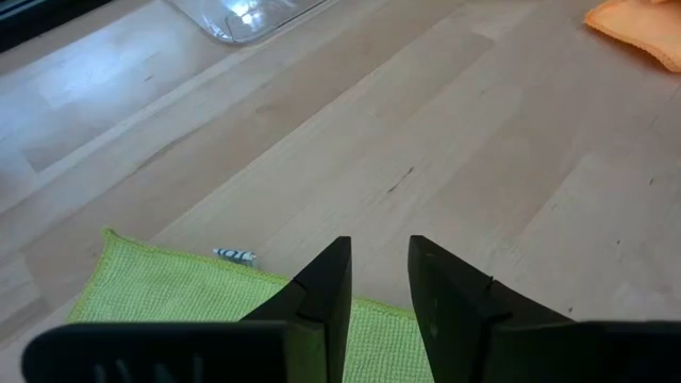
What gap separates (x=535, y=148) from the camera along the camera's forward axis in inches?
8.13

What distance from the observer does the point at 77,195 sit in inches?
8.10

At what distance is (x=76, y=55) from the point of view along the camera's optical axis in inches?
10.79

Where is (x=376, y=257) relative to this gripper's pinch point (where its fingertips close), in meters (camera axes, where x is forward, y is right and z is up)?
(0.067, 0.007, -0.013)

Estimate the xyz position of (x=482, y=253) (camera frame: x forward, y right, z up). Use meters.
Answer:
(0.175, 0.071, -0.030)

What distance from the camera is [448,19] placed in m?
0.274

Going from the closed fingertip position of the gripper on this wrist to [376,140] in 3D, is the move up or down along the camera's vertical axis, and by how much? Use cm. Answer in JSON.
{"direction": "up", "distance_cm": 5.3}

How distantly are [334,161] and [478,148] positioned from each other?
0.287ft

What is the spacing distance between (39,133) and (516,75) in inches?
13.06

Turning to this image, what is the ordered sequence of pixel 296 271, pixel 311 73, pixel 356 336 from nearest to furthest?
pixel 356 336, pixel 296 271, pixel 311 73

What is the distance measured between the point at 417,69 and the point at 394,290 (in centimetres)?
16.0

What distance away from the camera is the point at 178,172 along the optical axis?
0.210m

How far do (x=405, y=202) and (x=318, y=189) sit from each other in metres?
0.050

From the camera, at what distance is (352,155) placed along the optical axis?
210mm

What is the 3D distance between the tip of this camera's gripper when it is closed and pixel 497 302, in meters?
0.049

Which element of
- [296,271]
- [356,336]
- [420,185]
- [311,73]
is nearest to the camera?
[356,336]

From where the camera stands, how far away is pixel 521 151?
0.206 m

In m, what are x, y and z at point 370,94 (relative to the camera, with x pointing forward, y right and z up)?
(0.236, 0.019, 0.069)

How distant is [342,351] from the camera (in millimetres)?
83

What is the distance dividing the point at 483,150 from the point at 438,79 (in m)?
0.066

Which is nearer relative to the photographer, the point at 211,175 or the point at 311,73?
the point at 211,175

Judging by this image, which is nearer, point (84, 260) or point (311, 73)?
point (84, 260)

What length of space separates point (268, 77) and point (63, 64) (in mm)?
169

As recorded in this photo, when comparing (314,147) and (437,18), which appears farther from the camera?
(437,18)

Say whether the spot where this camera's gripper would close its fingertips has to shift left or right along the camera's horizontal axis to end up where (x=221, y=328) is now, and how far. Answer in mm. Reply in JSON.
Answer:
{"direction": "left", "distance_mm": 23}

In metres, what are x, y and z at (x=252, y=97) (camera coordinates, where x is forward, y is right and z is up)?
(0.241, -0.064, 0.068)

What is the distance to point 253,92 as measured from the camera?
0.243 metres
